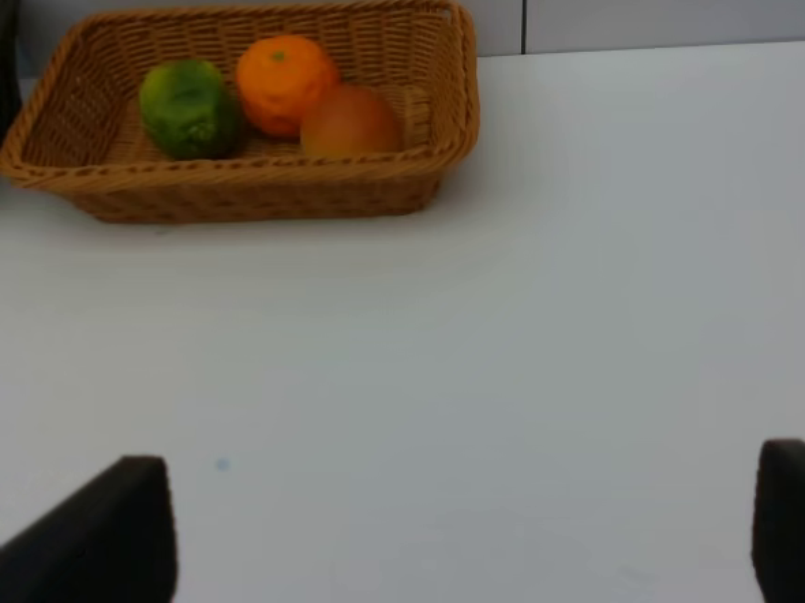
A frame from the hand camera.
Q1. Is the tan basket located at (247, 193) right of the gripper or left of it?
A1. Left!

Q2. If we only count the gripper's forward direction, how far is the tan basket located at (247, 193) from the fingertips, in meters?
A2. Approximately 0.394 meters.

